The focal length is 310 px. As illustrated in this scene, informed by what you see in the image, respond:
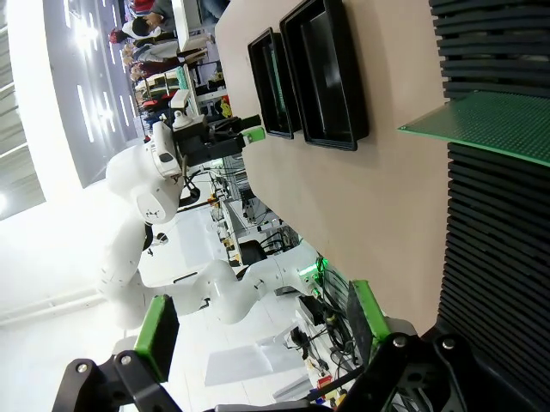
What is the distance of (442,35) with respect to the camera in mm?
176

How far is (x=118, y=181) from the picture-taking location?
22.83 inches

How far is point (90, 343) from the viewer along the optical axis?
3.33 m

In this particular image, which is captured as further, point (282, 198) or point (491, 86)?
point (282, 198)

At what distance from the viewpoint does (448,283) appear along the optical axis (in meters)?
0.26

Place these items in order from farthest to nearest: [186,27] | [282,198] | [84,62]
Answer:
[84,62] → [186,27] → [282,198]

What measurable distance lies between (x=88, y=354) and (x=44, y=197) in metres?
2.19

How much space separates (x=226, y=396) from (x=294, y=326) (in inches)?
69.70

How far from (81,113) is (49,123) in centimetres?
96.7

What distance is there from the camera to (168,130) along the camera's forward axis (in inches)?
21.57

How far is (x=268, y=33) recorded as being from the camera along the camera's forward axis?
44.7 cm

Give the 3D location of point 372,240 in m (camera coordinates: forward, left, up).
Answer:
(0.414, -0.133, -0.038)

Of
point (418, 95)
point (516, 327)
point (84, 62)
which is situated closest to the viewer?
point (516, 327)

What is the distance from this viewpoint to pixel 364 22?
0.27 meters

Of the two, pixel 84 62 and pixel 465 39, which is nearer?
pixel 465 39

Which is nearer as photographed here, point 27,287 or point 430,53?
point 430,53

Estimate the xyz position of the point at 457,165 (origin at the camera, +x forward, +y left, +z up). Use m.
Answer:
(0.209, -0.139, 0.037)

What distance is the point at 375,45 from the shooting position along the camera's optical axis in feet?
0.90

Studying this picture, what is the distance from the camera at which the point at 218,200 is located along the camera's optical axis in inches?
113.03

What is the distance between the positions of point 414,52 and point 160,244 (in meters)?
3.03

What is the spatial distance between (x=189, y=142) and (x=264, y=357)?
0.98 meters

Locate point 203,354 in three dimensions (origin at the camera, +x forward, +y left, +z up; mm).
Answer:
(3140, 802, -1560)

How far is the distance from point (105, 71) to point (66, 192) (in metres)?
3.86
